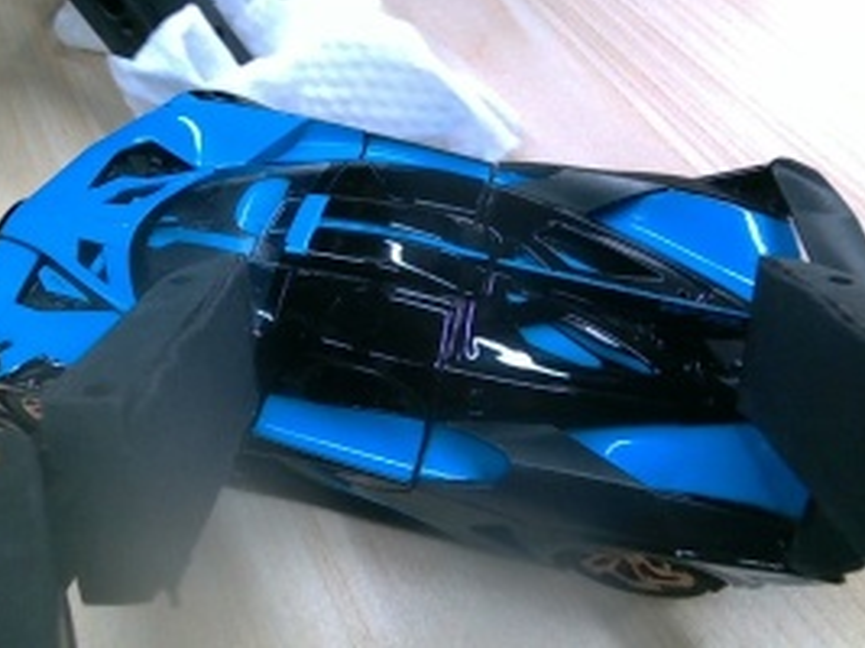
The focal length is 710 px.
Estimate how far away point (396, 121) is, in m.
0.144
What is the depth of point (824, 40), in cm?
19.6
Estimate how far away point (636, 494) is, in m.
0.091
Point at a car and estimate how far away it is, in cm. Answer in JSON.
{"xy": [500, 302], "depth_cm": 9.1}
